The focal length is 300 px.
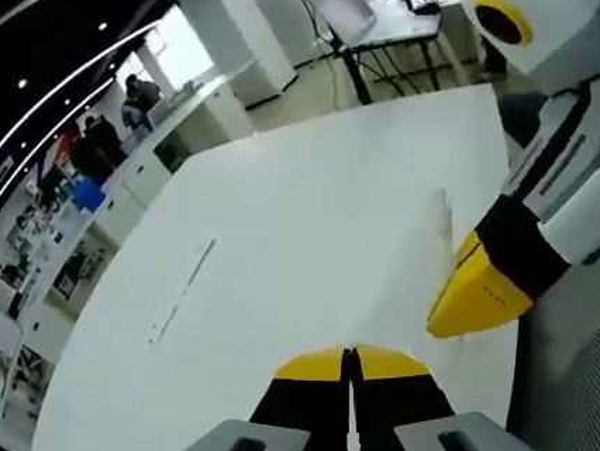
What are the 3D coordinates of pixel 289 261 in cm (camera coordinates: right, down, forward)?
(-1.8, 5.8, 48.3)

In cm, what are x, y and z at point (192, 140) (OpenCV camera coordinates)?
(-131.6, -98.8, 331.4)

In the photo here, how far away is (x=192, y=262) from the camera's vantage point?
0.643 m

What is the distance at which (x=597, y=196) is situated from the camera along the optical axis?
52 mm

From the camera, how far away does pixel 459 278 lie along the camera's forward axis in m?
0.100

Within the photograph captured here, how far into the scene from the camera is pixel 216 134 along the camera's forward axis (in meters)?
3.197

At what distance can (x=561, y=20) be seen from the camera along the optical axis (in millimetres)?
48

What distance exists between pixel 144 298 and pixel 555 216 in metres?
0.781

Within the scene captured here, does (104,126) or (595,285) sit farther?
(104,126)

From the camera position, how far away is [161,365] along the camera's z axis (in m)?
0.470

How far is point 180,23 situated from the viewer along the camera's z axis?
404.0cm

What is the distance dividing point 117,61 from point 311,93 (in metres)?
4.413

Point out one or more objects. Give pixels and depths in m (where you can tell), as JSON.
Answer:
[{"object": "white table", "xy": [264, 250], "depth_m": 0.538}, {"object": "clear bag", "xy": [442, 214]}]

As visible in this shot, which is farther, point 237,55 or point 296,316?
point 237,55

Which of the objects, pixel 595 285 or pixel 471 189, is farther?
pixel 471 189

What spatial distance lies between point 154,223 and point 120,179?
1.697 meters

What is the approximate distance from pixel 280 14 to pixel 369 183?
488.5cm

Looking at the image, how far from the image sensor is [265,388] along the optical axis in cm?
34.6
